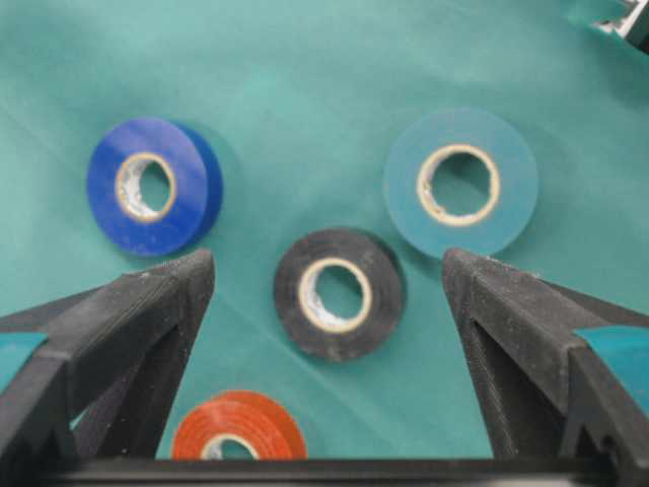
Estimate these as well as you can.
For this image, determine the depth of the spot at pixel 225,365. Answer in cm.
The spot at pixel 225,365 sits about 36.6 cm away.
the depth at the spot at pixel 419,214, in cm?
Roughly 30.7 cm.
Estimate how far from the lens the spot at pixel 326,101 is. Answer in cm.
The camera is 33.4 cm from the spot at pixel 326,101.
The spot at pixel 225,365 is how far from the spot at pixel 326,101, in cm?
That's roughly 15.7 cm.
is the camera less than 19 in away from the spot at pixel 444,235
Yep.
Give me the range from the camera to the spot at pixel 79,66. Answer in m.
Roughly 0.379 m.
